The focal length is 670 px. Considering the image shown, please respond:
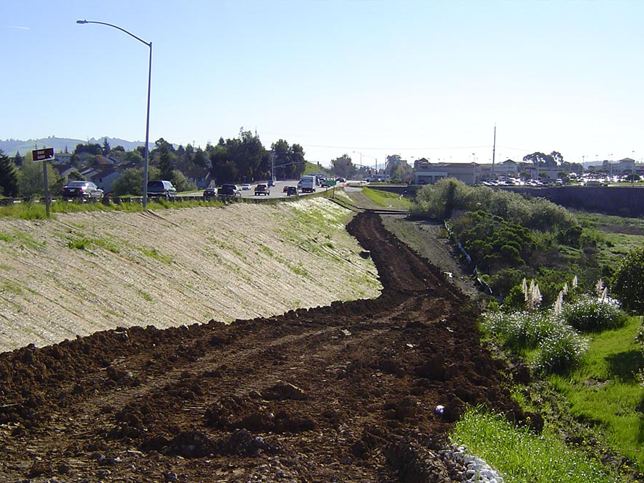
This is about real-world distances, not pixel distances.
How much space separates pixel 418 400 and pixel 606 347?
6.29 meters

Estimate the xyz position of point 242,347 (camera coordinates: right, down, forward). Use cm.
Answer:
(-185, 248, 1559)

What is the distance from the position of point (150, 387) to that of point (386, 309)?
15.6 meters

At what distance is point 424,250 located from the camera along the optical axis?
4730 centimetres

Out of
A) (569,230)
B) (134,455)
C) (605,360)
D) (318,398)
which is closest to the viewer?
(134,455)

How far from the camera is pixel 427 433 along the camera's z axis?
9576 millimetres

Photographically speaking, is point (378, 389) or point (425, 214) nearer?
point (378, 389)

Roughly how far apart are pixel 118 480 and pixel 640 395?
9.06m

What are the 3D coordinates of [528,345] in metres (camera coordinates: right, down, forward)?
(5.37, 2.71, 17.40)

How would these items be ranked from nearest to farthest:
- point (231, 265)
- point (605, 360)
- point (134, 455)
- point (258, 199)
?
point (134, 455) → point (605, 360) → point (231, 265) → point (258, 199)

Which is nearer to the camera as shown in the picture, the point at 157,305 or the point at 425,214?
the point at 157,305

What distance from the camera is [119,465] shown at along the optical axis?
26.2ft

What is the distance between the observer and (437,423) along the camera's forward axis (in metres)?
10.3

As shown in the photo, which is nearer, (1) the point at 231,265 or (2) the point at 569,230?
(1) the point at 231,265

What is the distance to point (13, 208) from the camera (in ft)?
71.5

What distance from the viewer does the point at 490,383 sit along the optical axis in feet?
43.9

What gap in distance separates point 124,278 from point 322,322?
241 inches

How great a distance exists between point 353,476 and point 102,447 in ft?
10.5

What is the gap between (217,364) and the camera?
1372 centimetres

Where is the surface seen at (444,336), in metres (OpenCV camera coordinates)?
(3.49, 2.70, 19.07)

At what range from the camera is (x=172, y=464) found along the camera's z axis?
26.7ft

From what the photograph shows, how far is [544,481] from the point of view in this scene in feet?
26.2

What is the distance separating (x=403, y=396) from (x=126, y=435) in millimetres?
4886
